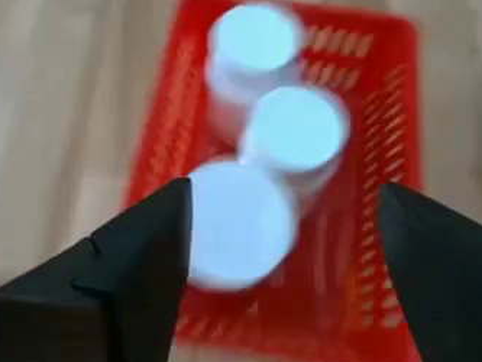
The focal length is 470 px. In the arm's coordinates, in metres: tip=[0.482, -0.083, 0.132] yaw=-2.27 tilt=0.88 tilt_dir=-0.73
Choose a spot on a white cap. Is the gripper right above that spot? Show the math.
White cap: pixel (243, 222)
Spot straight below the gripper: (275, 263)
Error right in the image ~ -0.010 m
Error up in the image ~ 0.014 m
Image right, in the arm's axes = (cos(yaw), sin(yaw)) = (cos(-2.27), sin(-2.27)) = (-0.644, -0.765)
Image up, in the arm's axes = (-sin(yaw), cos(yaw)) = (0.765, -0.644)
Move = error right * image right + error up * image up = -0.010 * (-0.644, -0.765) + 0.014 * (0.765, -0.644) = (0.017, -0.001) m
Goal = tip + move = (0.482, -0.083) + (0.017, -0.001) = (0.499, -0.084) m
Length of the move = sqrt(0.017**2 + (-0.001)**2) = 0.017 m
Lined up (within 0.02 m)? 0.017 < 0.02, so yes
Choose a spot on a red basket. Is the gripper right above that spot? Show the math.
Red basket: pixel (322, 317)
Spot straight below the gripper: (275, 263)
Error right in the image ~ 0.026 m
Error up in the image ~ -0.007 m
Image right, in the arm's axes = (cos(yaw), sin(yaw)) = (cos(-2.27), sin(-2.27)) = (-0.644, -0.765)
Image up, in the arm's axes = (-sin(yaw), cos(yaw)) = (0.765, -0.644)
Move = error right * image right + error up * image up = 0.026 * (-0.644, -0.765) + (-0.007) * (0.765, -0.644) = (-0.022, -0.015) m
Goal = tip + move = (0.482, -0.083) + (-0.022, -0.015) = (0.460, -0.098) m
Length of the move = sqrt((-0.022)**2 + (-0.015)**2) = 0.027 m
Lined up (within 0.02 m)? 0.027 >= 0.02, so no
